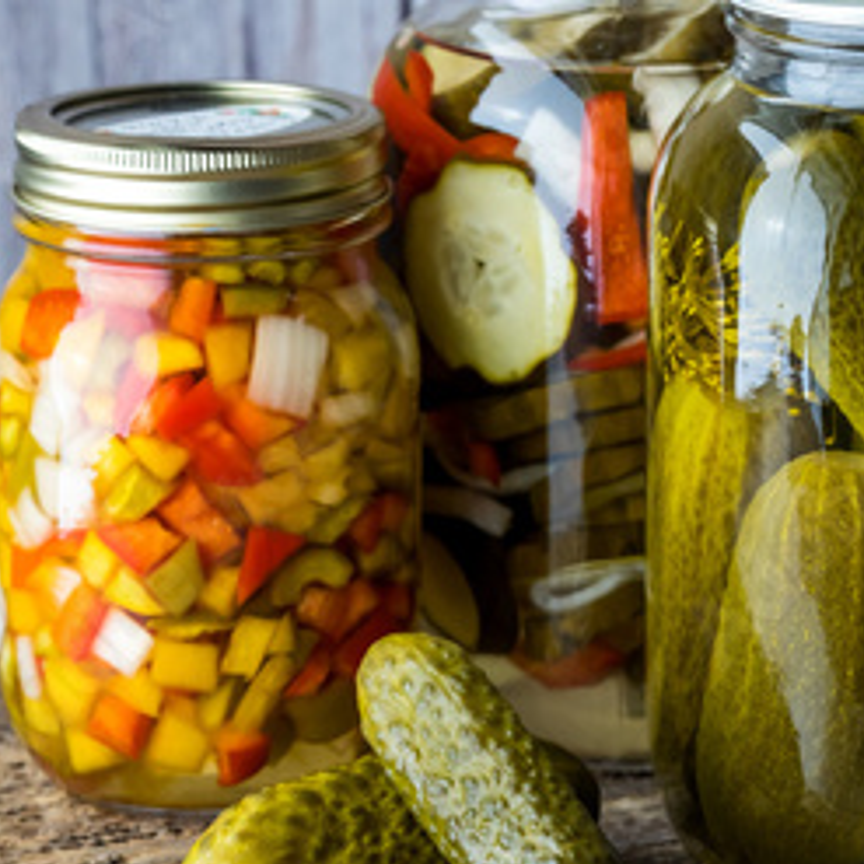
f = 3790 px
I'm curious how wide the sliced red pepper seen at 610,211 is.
0.011 m
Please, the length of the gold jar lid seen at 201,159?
0.071 m
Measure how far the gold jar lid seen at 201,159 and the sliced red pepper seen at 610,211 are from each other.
0.088 m
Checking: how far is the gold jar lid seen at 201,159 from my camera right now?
0.727 m
